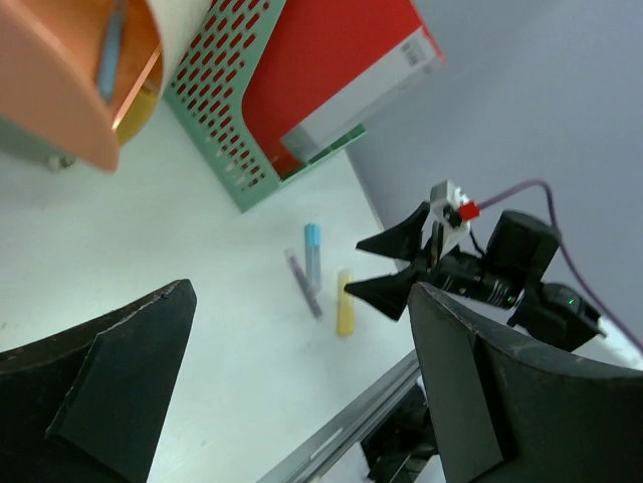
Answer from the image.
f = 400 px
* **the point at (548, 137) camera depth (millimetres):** 698
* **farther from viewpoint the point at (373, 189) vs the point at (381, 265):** point at (373, 189)
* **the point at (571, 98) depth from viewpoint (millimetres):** 667
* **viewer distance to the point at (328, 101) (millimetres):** 494
